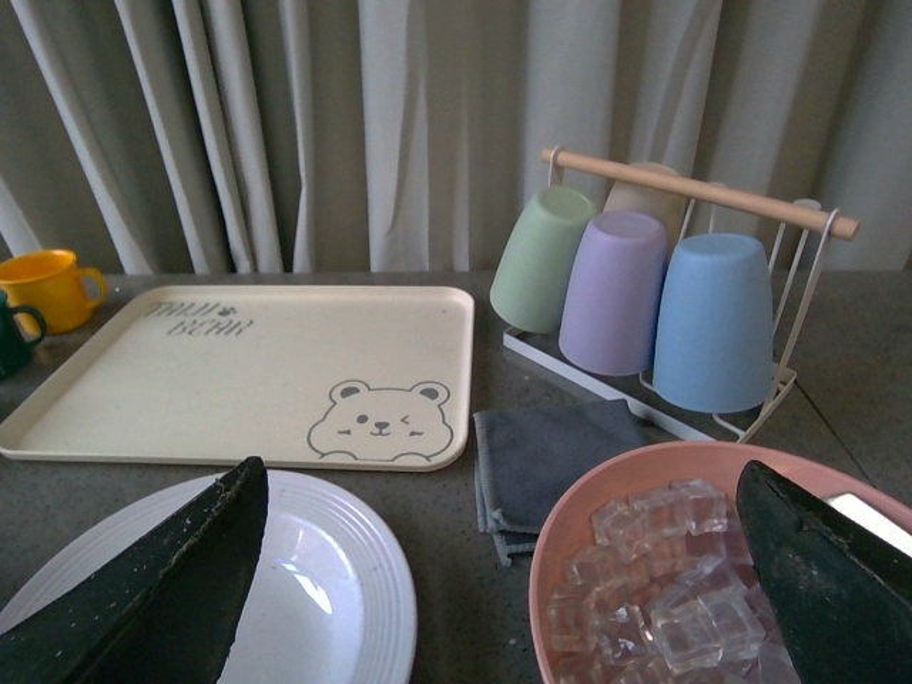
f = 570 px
the grey cloth near <549, 448> side-to-side offset (millimetres; count right as positive) ... 59
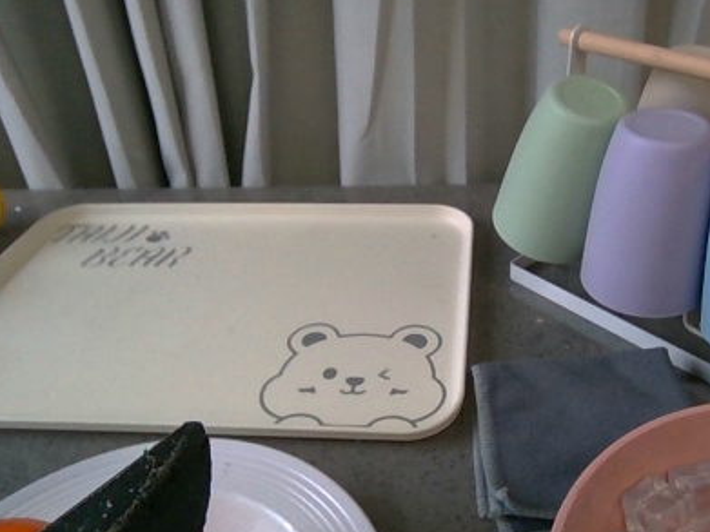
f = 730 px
the folded grey cloth near <569, 411> side-to-side offset (millimetres; positive means right) ... 59
